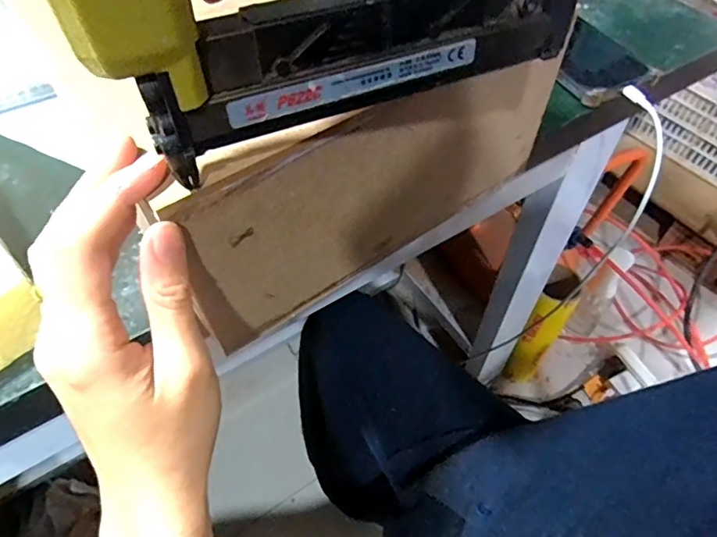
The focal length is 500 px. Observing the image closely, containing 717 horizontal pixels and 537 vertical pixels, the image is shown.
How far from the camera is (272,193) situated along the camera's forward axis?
0.752ft

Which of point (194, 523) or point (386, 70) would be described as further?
point (194, 523)

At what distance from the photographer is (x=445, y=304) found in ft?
3.261

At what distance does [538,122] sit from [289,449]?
0.814 metres

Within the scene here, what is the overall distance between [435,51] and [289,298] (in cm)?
15.8

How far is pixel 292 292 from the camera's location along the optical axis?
0.292 meters

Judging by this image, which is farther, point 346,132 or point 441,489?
point 441,489

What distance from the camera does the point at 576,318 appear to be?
44.13 inches

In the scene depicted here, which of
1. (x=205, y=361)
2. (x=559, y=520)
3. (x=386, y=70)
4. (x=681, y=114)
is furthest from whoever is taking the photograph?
(x=681, y=114)

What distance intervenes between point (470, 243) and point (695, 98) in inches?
27.43

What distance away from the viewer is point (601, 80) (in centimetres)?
43.4

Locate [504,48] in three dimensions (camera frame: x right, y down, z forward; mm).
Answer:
(61, -91, 210)

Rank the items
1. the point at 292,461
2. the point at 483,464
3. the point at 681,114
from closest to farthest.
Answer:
1. the point at 483,464
2. the point at 292,461
3. the point at 681,114

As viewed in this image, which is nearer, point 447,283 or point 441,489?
point 441,489

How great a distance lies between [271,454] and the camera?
95.6 centimetres

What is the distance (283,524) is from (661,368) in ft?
2.760

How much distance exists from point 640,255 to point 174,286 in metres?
1.277

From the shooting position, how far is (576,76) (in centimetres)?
43.8

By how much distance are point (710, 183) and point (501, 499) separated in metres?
1.148

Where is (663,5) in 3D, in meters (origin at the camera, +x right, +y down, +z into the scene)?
(0.322, -0.279, 0.533)

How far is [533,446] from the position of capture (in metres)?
0.426

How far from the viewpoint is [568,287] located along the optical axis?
0.877 metres

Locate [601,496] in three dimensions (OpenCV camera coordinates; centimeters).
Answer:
(17.7, 16.7, 36.8)
